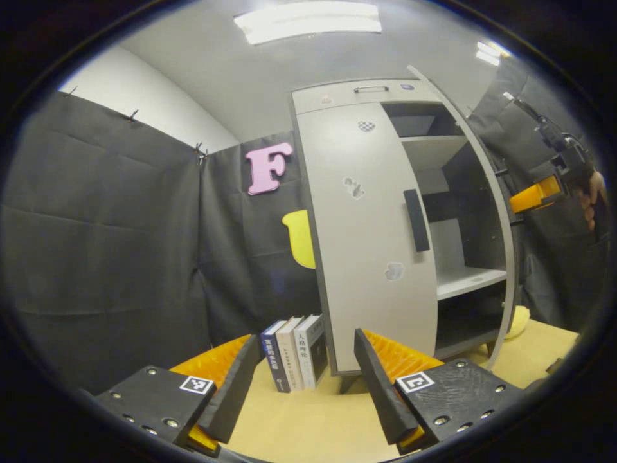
Out of the shoe cabinet seen at (356, 96) and the vertical black handle seen at (416, 220), closest to the camera is the vertical black handle.
The distance between the lens and point (228, 172) is 1.23 m.
The picture puts point (260, 102) at a depth of 2.15 m.
